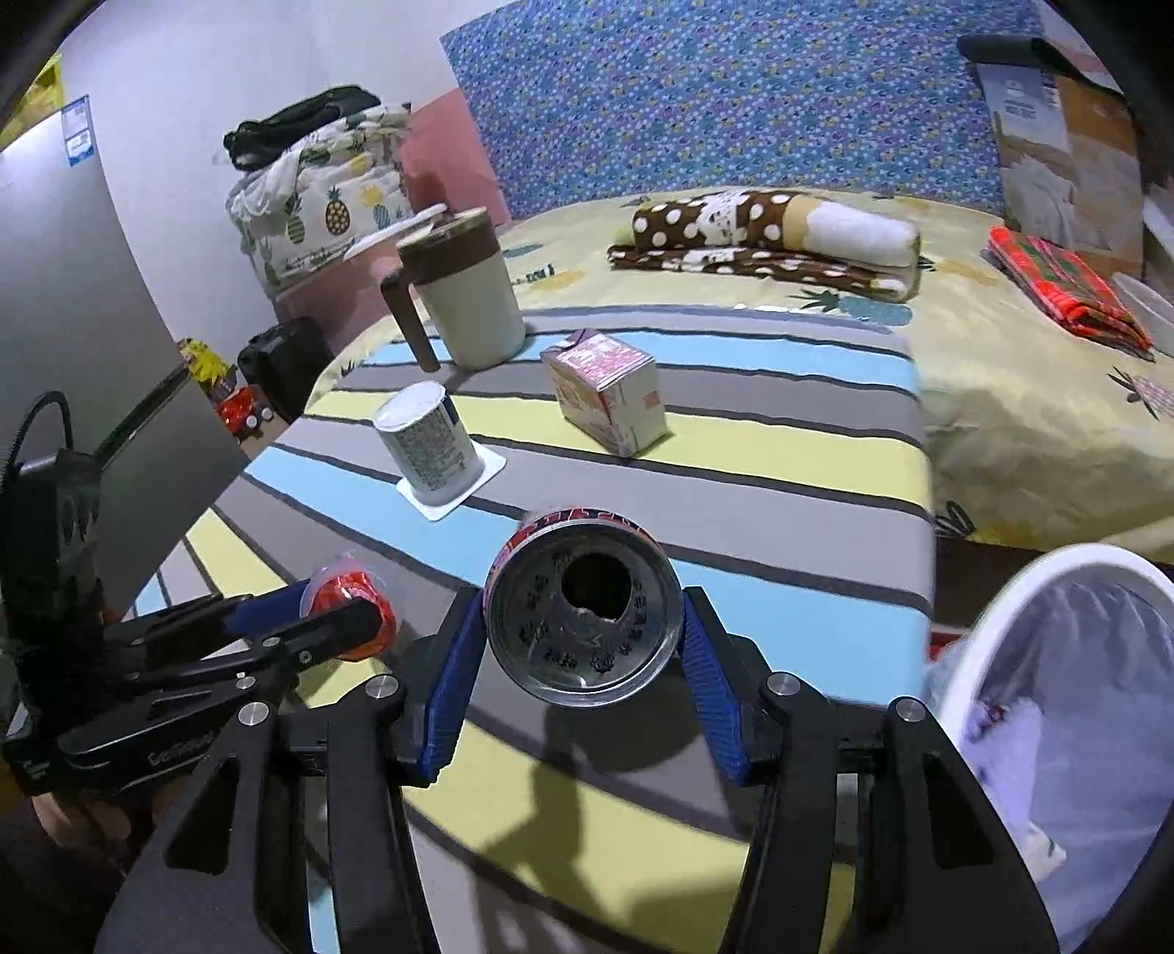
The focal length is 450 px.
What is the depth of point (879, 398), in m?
0.231
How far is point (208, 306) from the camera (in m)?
0.984
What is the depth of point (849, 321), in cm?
30.7
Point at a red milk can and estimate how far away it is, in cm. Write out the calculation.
Pixel: (580, 613)
Opposite edges: (486, 627), (680, 588)
Span in pixels = √((680 - 486)² + (627 - 588)²) = 198 px
Actual span ≈ 5.0 cm
Distance from the camera = focal length × actual span / span in pixels = 450 × 5.0 / 198 = 11.4 cm
